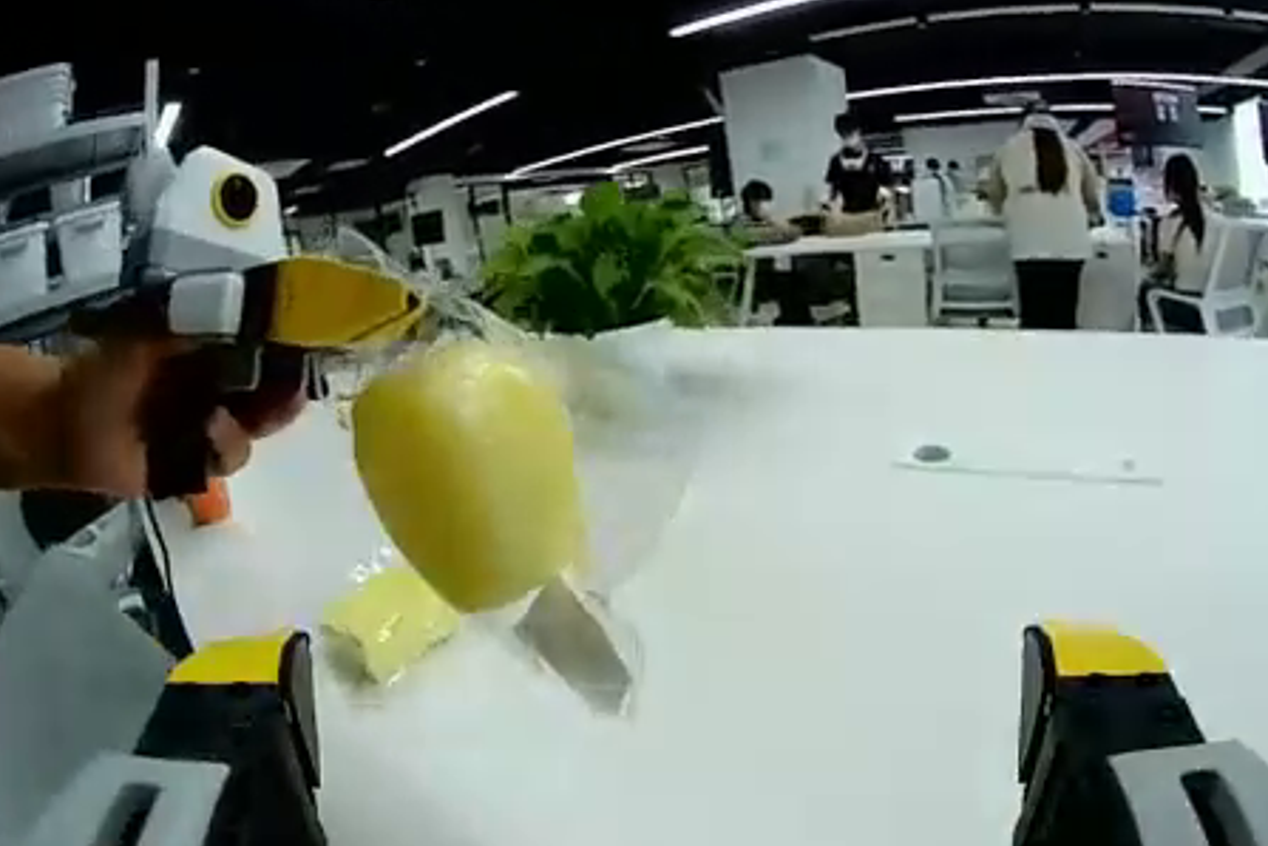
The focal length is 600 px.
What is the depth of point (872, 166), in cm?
388.9
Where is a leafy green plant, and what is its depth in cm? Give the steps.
Location: (608, 262)
Endpoints: (604, 329), (619, 185)
Span in pixels = sqrt((619 - 604)**2 + (329 - 185)**2) = 145 px
True span ~ 19.5 cm
Distance = focal length * true span / span in pixels = 600 * 19.5 / 145 = 80.7 cm
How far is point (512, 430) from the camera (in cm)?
15.6
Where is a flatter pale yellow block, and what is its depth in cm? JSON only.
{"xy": [387, 623], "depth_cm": 35.8}
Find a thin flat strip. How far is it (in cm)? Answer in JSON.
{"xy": [1025, 464], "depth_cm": 51.1}
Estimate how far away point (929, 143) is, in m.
5.49
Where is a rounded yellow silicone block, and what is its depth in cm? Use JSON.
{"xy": [466, 472], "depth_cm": 15.2}
